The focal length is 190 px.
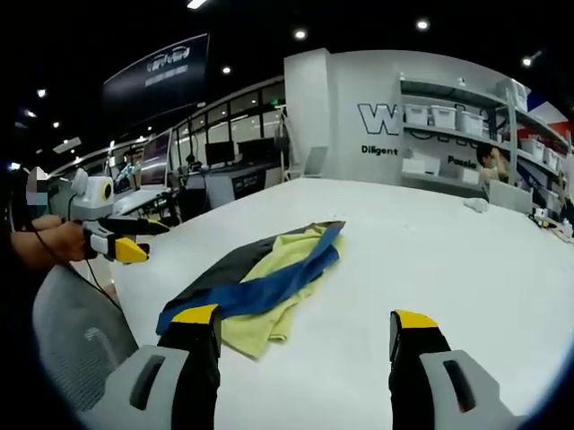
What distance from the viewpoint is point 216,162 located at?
9.039ft

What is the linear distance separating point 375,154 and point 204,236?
2.555 m

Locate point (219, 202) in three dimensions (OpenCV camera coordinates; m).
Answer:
(-1.052, -0.298, 2.390)

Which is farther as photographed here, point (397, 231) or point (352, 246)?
point (397, 231)

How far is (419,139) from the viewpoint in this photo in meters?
1.989

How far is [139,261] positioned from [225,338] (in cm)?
14.8

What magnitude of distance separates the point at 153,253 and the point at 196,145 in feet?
18.701

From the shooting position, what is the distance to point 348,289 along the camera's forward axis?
292mm

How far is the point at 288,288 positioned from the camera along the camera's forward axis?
259 millimetres

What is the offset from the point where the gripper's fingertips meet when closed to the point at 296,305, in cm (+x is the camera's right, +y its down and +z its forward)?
(-1.3, 6.8, 13.9)

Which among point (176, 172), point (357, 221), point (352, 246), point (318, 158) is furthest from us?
point (176, 172)

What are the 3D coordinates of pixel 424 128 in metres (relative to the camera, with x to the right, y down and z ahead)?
(1.311, -0.989, 1.450)

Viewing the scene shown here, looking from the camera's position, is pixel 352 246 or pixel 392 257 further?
pixel 352 246

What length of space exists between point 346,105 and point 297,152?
3.437 ft

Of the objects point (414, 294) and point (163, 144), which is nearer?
point (414, 294)

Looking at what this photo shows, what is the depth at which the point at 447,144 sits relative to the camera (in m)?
1.793

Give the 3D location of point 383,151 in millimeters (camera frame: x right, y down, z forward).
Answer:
(1199, -1013, 2326)

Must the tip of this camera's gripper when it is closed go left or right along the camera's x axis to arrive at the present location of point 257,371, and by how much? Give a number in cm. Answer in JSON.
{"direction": "left", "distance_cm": 5.7}

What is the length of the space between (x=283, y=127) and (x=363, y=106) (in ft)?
3.956

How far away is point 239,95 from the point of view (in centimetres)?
344.1

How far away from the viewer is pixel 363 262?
0.358 metres

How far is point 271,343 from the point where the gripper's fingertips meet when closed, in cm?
13.3

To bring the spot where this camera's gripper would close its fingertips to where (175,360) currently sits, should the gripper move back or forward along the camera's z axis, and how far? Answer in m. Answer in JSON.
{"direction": "back", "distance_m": 0.080}

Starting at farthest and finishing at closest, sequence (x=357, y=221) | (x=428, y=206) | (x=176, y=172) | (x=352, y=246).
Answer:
1. (x=176, y=172)
2. (x=428, y=206)
3. (x=357, y=221)
4. (x=352, y=246)

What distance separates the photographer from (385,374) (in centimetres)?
14.7

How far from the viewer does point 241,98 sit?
139.39 inches

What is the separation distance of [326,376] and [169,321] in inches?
9.11
